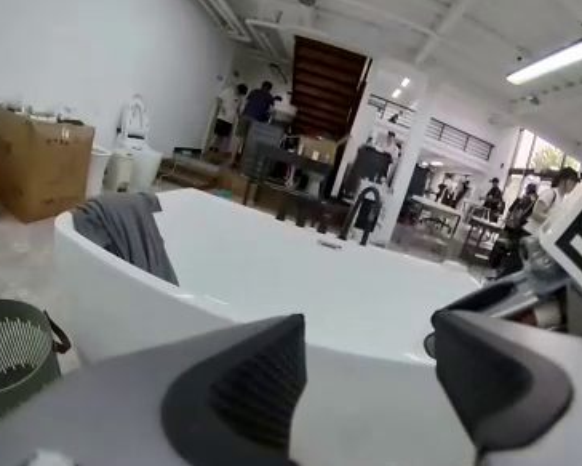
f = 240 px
[INFO] depth at pixel (242,60): 4.24 m
[INFO] measured depth of pixel (549,82): 1.47 m
[INFO] the tub at (279,271) or pixel (181,68) in front: the tub at (279,271)
[INFO] depth at pixel (462,10): 1.21 m
[INFO] direct distance pixel (462,10)–pixel (549,82): 1.70 m
